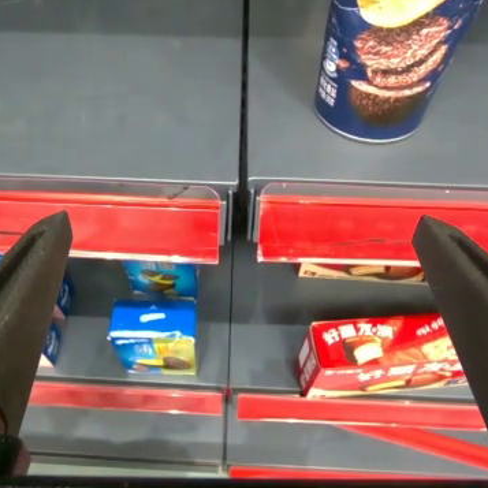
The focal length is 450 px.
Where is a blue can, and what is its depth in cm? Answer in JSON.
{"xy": [394, 34], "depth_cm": 21.1}
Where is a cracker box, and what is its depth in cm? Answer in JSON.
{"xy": [367, 356], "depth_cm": 49.9}
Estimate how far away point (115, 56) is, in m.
0.316
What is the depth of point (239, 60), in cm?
31.1
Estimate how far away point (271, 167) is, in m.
0.259
